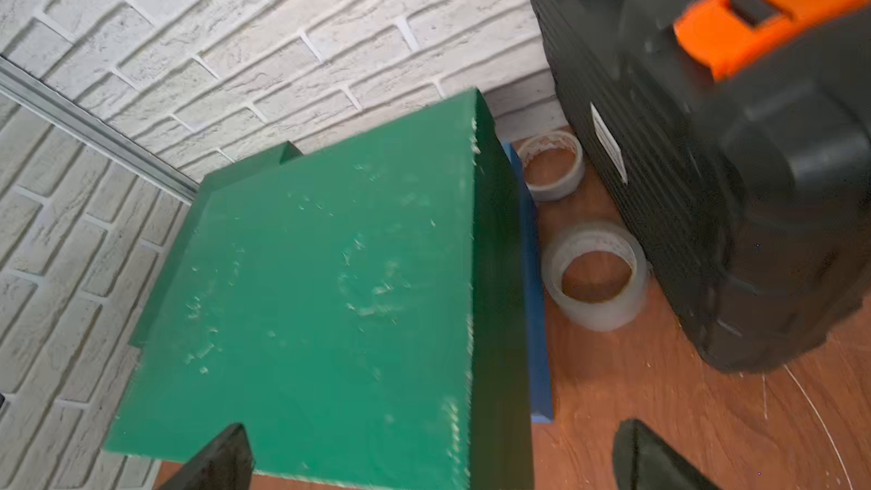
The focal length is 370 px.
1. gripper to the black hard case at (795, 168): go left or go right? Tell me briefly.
Right, that's it.
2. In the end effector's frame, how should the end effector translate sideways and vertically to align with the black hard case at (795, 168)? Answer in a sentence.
The gripper should go 116mm right and 52mm up.
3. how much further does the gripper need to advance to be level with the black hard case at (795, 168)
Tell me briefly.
Roughly 55mm ahead of the tips.
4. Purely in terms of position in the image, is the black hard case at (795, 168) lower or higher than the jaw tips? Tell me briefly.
In the image, the black hard case at (795, 168) appears higher than the jaw tips.
